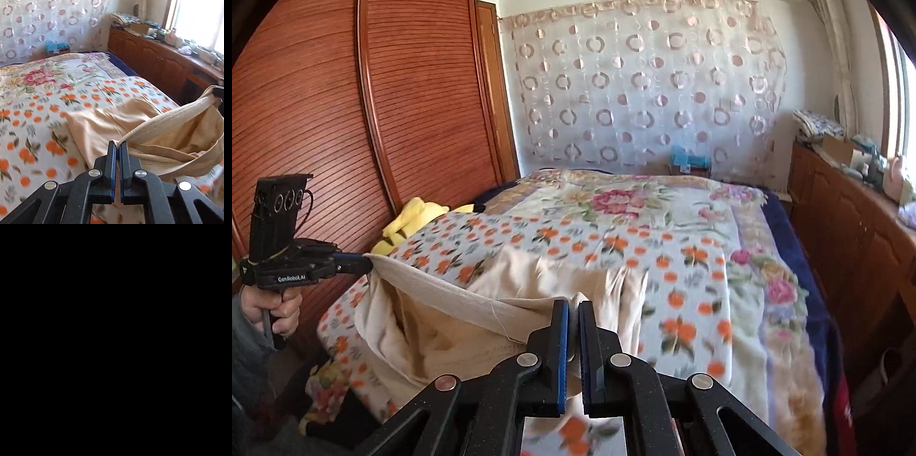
Tell me how far into the scene the bed at (34, 122) sits, measured from the camera. Approximately 1.0 feet
Depth comparison between pixel (149, 48) and pixel (152, 92): which is farther? Pixel (149, 48)
Please estimate how far the bed at (34, 122) lies from pixel (89, 38). Approximately 6.6 feet
Which of these two is further from the camera: pixel (89, 38), pixel (52, 207)? Pixel (89, 38)
Range to pixel (111, 40)? Approximately 6.9 feet
